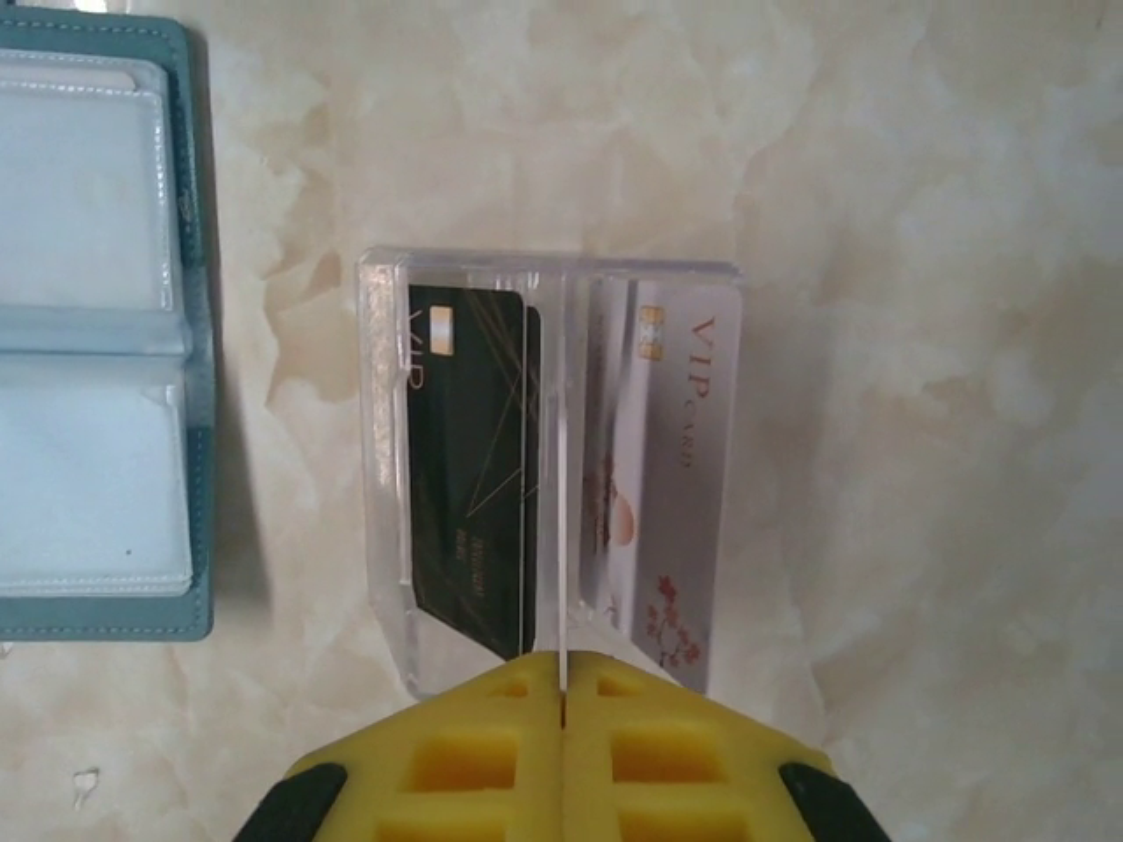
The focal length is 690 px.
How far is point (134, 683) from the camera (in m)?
0.21
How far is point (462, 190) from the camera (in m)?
0.18
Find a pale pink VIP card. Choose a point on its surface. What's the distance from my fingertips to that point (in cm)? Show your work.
Where the fingertips would meet: pixel (566, 689), depth ~ 9.3 cm
Pale pink VIP card: pixel (664, 341), depth ~ 14.2 cm
Ahead = object depth - fingertip depth = 14.2 - 9.3 = 4.9 cm
Right of the fingertips ~ 2.0 cm
Down from the fingertips ~ -5.3 cm
Straight-line distance = sqrt(ahead**2 + right**2 + down**2) = sqrt(4.9**2 + 2.0**2 + (-5.3)**2) = 7.5 cm
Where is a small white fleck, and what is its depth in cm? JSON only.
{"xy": [83, 779], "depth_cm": 21.2}
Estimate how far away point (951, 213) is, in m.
0.19
